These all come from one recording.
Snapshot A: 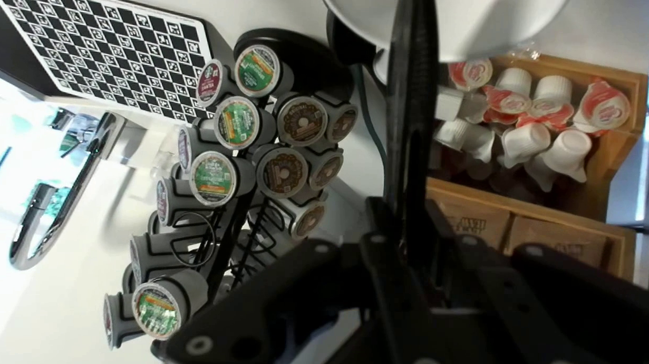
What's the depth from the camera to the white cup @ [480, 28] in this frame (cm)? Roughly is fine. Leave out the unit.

15

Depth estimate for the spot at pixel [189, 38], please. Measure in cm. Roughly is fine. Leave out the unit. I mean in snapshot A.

46

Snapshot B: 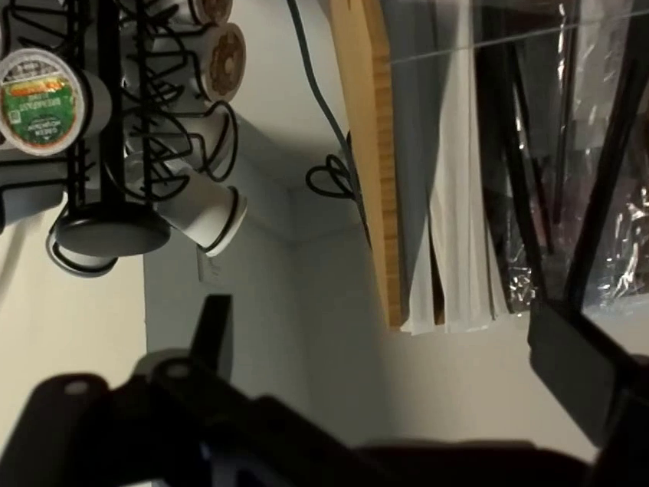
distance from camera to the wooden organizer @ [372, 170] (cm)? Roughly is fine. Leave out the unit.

29

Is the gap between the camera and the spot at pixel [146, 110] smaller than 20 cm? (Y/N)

N.

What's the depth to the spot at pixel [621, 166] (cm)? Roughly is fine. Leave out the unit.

31

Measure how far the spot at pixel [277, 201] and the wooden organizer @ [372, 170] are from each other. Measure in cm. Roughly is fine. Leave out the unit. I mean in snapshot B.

79

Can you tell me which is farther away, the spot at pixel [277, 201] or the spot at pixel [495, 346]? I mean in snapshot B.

spot at pixel [277, 201]

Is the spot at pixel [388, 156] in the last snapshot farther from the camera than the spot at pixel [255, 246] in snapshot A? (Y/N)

N.

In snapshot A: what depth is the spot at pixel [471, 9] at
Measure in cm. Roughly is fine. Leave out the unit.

15

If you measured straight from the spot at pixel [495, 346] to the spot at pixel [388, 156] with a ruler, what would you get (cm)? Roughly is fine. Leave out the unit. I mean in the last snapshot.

71

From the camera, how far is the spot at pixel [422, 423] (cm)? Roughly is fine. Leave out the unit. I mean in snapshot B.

91

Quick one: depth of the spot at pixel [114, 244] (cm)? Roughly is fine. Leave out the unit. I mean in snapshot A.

92

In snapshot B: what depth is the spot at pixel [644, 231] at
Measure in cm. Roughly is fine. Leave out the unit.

34

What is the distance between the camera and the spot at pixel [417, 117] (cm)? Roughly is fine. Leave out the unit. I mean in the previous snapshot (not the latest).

13

